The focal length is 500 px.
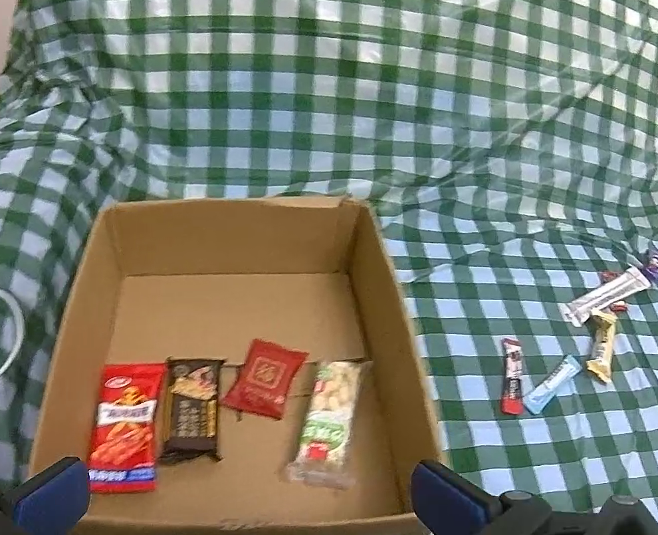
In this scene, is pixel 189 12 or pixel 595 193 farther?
pixel 595 193

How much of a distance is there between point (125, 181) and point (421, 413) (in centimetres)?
51.3

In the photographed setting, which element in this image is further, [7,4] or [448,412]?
[7,4]

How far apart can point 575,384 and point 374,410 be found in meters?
0.26

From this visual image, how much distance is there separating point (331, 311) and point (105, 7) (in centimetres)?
52.7

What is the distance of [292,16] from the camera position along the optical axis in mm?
638

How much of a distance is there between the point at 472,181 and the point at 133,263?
0.50m

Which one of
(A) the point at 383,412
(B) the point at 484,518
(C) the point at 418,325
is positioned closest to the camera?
(B) the point at 484,518

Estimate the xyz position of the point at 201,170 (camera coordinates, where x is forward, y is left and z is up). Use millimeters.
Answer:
(711, 184, 147)

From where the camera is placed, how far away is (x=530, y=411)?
1.580 feet

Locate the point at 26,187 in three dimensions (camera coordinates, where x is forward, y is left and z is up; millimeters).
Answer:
(476, 332, 101)

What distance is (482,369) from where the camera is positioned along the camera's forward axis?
1.714 ft

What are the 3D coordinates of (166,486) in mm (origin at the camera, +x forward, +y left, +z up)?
(359, 130, -177)

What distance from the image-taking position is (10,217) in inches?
17.08

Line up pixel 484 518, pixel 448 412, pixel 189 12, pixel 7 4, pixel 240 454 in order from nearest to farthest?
1. pixel 484 518
2. pixel 240 454
3. pixel 448 412
4. pixel 189 12
5. pixel 7 4

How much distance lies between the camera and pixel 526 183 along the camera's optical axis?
2.457ft

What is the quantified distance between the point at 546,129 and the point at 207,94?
1.741 ft

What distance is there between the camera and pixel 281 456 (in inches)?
15.63

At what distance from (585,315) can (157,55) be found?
0.68m

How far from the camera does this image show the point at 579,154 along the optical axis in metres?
0.75

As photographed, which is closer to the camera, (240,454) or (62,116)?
(240,454)

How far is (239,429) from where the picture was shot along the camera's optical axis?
412 mm

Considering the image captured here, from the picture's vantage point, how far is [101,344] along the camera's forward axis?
0.43 m
